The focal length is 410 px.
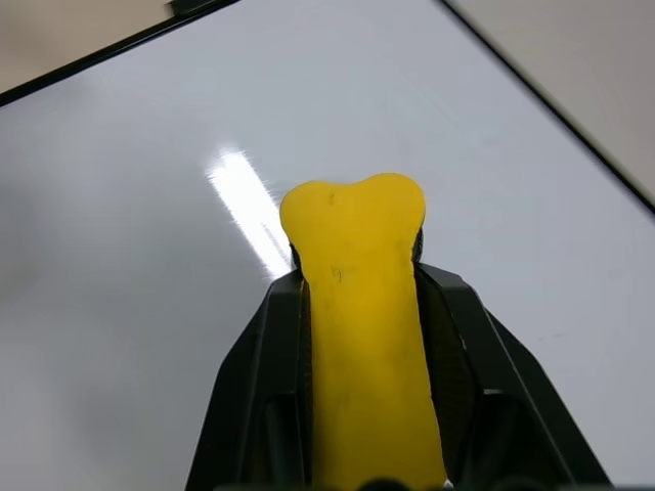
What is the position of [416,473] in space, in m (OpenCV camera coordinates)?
(0.018, 0.043, 0.075)

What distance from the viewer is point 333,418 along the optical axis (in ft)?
0.252

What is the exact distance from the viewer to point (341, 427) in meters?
0.076

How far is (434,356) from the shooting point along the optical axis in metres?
0.079

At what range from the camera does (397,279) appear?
3.49 inches

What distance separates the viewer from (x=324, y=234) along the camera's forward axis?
9.5 cm

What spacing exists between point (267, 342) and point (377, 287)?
0.030 m

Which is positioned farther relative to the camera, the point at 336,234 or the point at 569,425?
the point at 336,234

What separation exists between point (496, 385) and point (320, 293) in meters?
0.039

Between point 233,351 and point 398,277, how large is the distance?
39 mm

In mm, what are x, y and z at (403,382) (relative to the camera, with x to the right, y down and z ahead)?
(16, 27, 80)

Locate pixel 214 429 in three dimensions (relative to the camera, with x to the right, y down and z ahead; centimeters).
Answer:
(-1.6, 2.7, 5.9)

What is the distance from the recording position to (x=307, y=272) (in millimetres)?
90

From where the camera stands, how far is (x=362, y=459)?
74 millimetres

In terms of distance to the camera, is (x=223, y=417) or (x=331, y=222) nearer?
(x=223, y=417)

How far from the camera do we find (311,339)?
8.3 cm

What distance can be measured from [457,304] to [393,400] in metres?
0.023

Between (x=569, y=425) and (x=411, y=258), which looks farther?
(x=411, y=258)

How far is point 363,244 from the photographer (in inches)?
3.67
